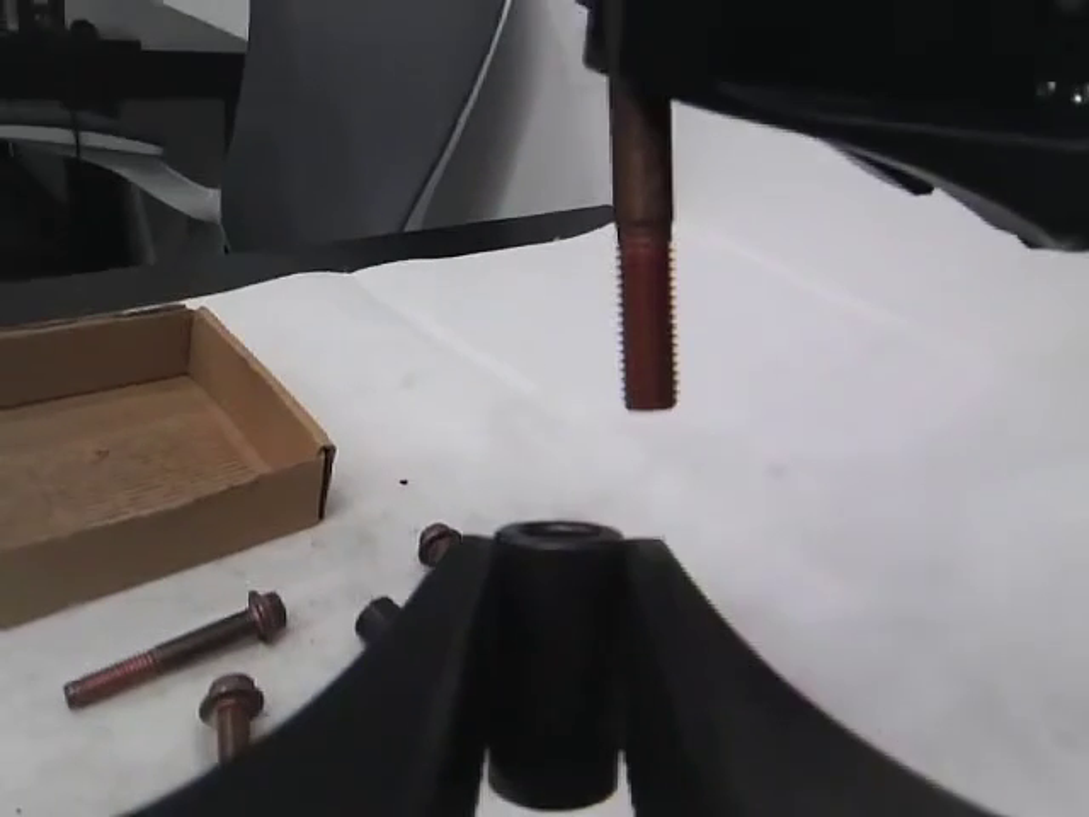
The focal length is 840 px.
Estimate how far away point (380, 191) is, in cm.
98.6
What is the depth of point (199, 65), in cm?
128.9
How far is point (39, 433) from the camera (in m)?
0.407
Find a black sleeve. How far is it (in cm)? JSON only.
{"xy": [553, 679], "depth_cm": 10.3}
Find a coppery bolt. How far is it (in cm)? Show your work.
Position in the image: (645, 257)
Opposite edges: (639, 93), (650, 410)
Span in pixels = sqrt((650 - 639)^2 + (410 - 93)^2) = 317 px
Actual span ≈ 4.8 cm
Depth = focal length * actual span / span in pixels = 840 * 4.8 / 317 = 12.7 cm
